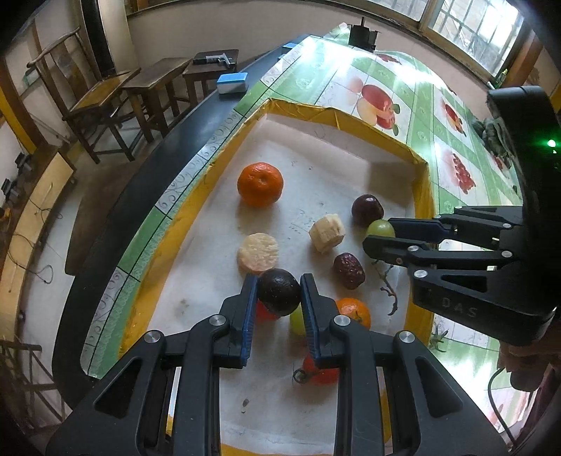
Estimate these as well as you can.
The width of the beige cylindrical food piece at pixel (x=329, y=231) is 2.7 cm.
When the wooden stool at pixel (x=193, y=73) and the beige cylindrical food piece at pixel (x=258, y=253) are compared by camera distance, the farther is the wooden stool.
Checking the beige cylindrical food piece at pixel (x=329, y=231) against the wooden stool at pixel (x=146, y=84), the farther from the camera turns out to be the wooden stool.
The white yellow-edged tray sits 21.4 cm from the camera.
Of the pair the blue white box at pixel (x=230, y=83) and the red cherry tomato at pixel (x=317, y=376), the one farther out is the blue white box.
